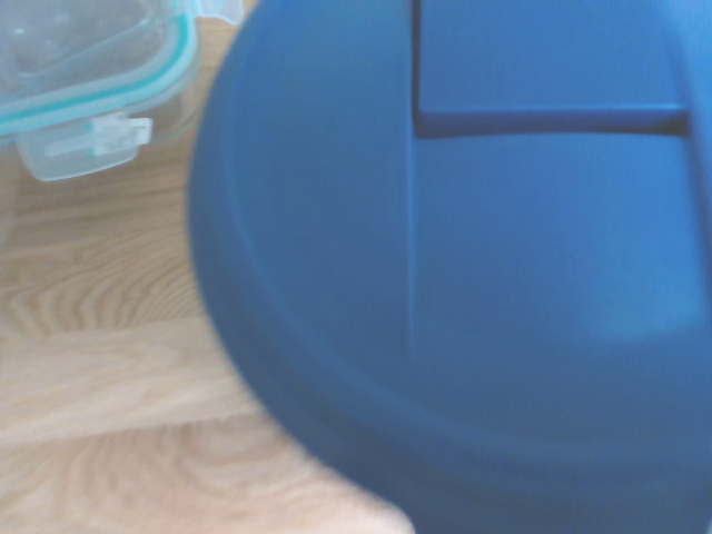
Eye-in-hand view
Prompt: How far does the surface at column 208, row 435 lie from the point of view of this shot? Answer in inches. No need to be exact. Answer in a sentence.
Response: The surface at column 208, row 435 lies at roughly 12 in from the camera.

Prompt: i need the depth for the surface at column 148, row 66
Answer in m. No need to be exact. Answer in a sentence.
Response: The depth of the surface at column 148, row 66 is 0.33 m.

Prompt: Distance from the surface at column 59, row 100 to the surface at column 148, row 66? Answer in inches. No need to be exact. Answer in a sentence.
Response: In the real scene, the surface at column 148, row 66 and the surface at column 59, row 100 are separated by 2 in, point to point.

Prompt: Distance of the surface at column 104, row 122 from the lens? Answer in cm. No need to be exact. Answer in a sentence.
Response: Measured from the camera, the surface at column 104, row 122 is 32 cm away.

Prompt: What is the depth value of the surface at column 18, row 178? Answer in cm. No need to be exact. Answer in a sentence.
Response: From the viewpoint of this photo, the surface at column 18, row 178 is 37 cm away.

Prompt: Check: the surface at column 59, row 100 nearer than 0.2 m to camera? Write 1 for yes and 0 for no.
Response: 0

